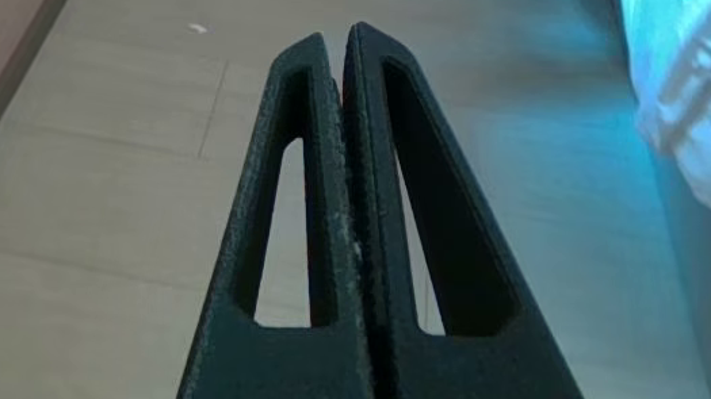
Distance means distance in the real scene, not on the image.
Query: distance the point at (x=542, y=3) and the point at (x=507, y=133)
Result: 344 mm
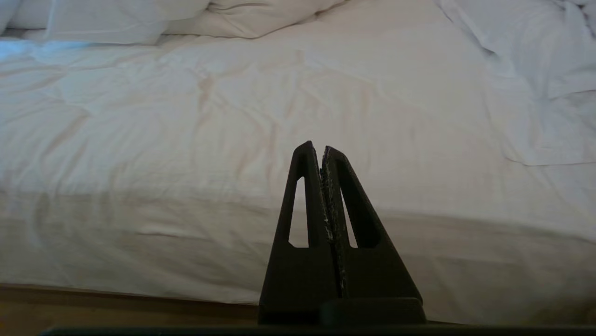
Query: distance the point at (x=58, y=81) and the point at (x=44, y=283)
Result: 357 mm
